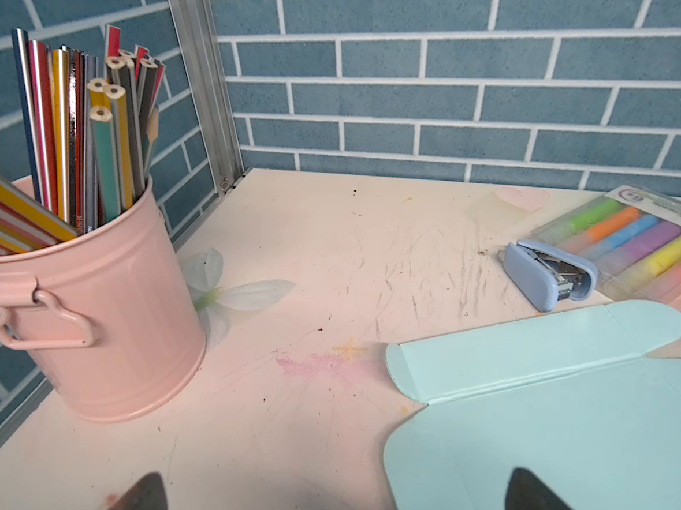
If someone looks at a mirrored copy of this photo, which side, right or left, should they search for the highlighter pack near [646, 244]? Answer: left
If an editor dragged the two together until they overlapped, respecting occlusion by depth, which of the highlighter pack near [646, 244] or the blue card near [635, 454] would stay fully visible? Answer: the blue card
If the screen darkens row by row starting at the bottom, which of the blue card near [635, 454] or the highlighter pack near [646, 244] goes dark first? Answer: the blue card
